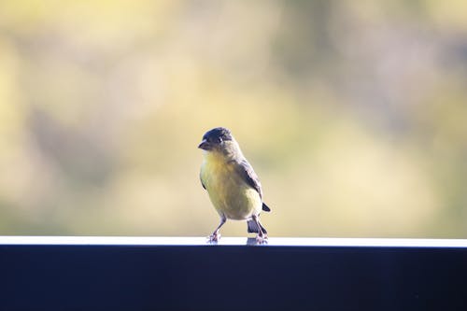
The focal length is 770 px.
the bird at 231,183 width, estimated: 4 cm
